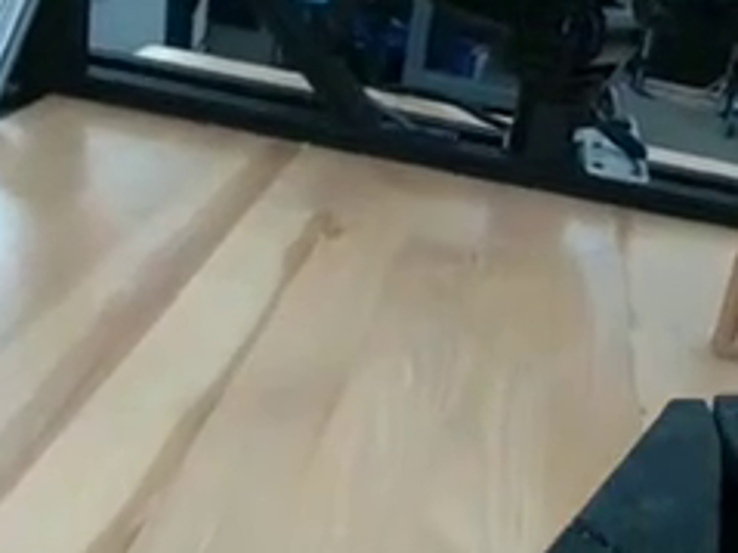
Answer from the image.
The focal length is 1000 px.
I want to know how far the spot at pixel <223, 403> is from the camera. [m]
The depth is 0.440 m.

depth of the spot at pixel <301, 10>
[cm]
Estimated at 74.3 cm.

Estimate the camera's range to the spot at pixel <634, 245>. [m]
I'd say 0.671 m.

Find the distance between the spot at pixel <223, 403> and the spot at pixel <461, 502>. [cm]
That's roughly 11.0 cm.

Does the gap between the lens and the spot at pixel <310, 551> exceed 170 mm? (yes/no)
Yes.

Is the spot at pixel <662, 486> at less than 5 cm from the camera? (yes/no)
No.

